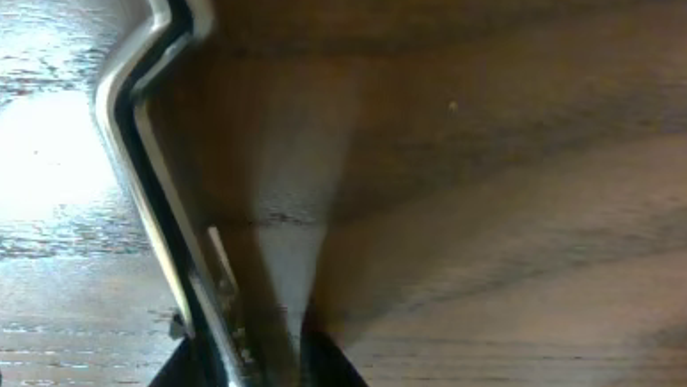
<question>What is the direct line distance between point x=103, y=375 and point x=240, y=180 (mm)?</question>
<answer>My estimate is 49 millimetres.</answer>
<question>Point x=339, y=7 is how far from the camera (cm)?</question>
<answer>Around 6.2 centimetres.</answer>
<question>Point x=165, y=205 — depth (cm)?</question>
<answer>Roughly 7.3 centimetres.</answer>
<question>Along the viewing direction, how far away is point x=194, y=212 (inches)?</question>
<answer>Point x=194, y=212 sits about 3.0 inches away.</answer>
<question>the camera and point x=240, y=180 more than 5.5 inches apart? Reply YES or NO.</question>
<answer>NO</answer>
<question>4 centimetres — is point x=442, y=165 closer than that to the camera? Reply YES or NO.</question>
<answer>NO</answer>
